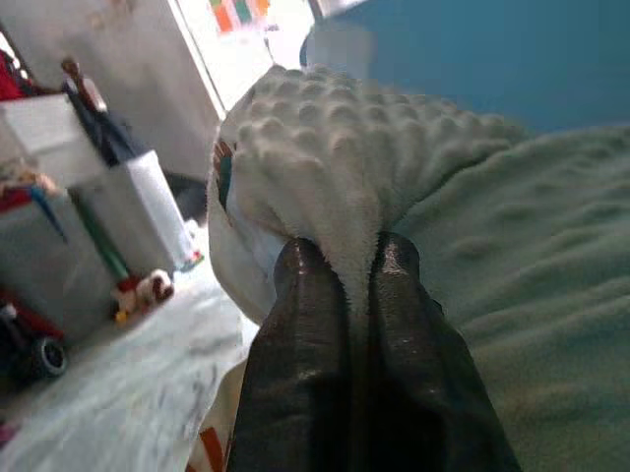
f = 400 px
**Estimate the distance from the camera to point column 310, row 162.**
Approx. 0.097 m

**Looking at this photo, what's the depth of point column 309, row 167?**
Approx. 0.096 m

**Compare the depth of point column 292, row 108 and point column 483, row 235. Which is farther?**
Point column 292, row 108

**Check whether the distance from the camera to point column 566, row 424 is below 0.1 m. Reply YES or NO.**
YES

